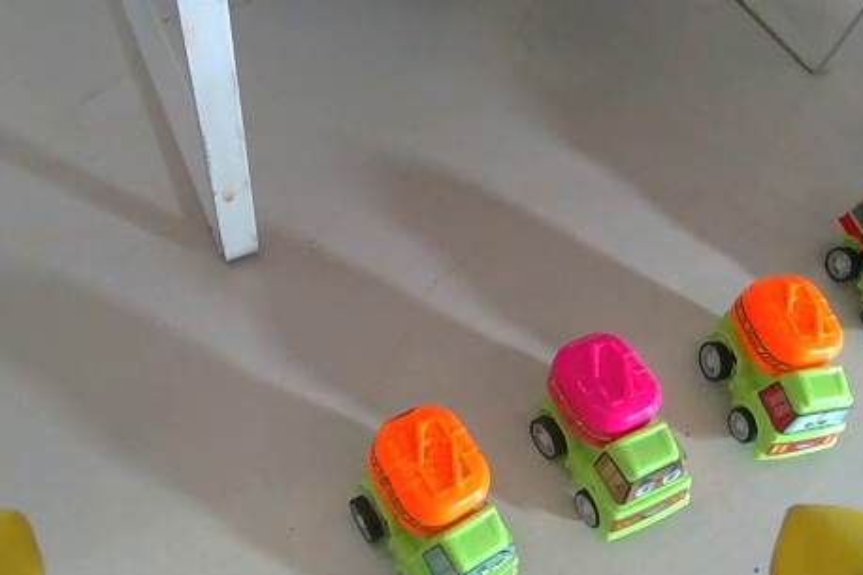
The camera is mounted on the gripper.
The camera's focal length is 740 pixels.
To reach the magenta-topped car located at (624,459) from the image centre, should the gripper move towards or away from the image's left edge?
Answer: Away from
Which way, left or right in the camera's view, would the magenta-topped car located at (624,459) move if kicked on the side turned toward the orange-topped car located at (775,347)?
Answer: Left
